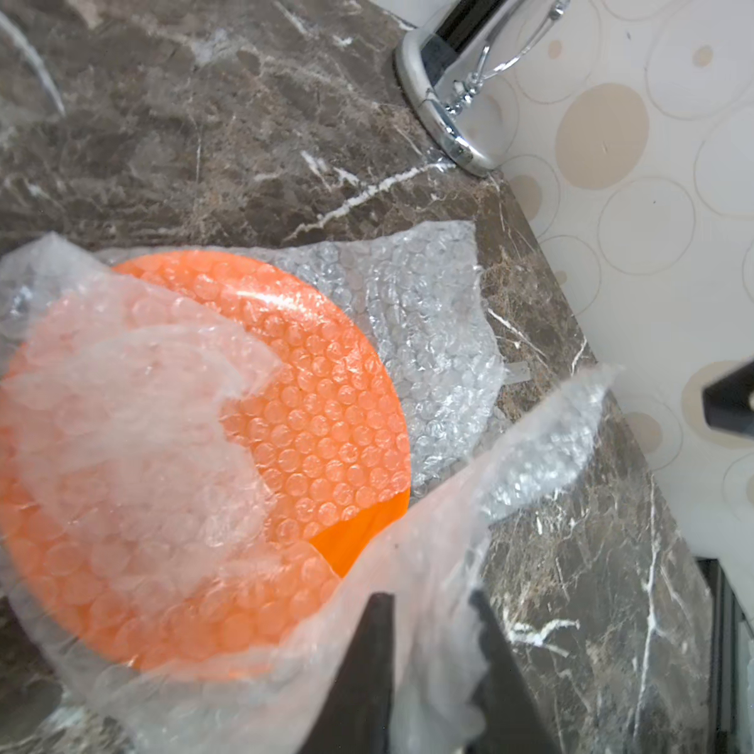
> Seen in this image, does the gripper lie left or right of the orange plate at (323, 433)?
right
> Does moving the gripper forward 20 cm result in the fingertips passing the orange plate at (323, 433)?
Yes
